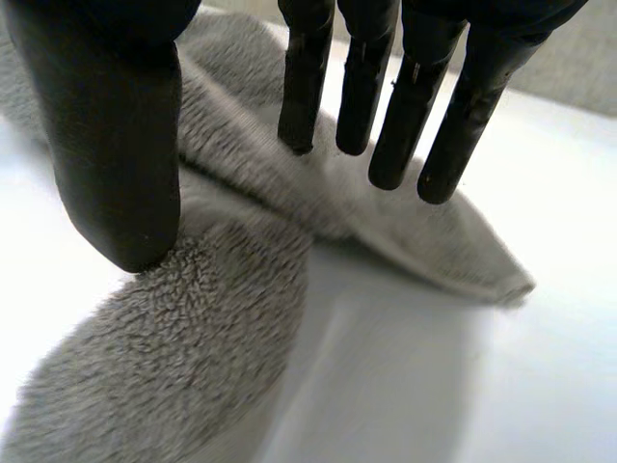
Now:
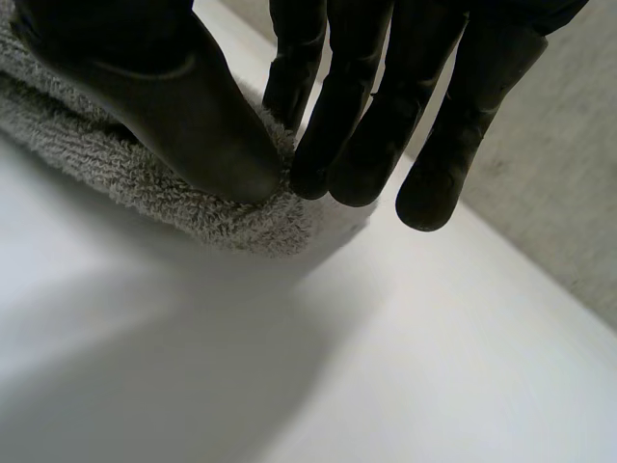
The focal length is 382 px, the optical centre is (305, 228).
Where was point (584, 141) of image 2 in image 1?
out of view
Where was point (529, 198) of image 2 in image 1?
[584, 54]
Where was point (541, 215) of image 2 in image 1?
[603, 65]
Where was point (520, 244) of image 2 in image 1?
[590, 104]
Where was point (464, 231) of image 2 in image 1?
[522, 113]
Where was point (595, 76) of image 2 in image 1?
out of view
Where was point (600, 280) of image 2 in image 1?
out of view
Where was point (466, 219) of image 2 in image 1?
[522, 103]
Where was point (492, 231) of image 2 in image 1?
[555, 103]
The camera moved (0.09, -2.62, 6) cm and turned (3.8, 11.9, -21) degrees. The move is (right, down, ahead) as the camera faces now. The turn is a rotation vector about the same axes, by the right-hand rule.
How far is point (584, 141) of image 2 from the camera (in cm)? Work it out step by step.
In image 1: out of view, so can't triangulate
Depth by eye ≈ 49.3 cm
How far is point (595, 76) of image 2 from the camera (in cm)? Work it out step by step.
In image 1: out of view, so can't triangulate
Depth by eye ≈ 47.7 cm
